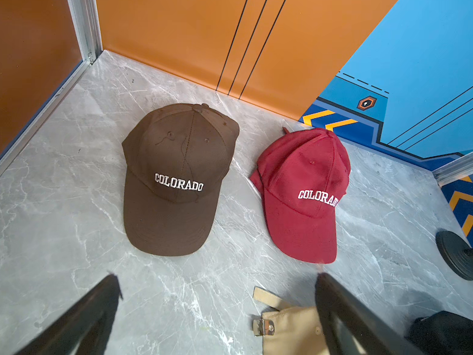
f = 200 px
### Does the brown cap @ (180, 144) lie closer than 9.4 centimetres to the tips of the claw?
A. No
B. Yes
A

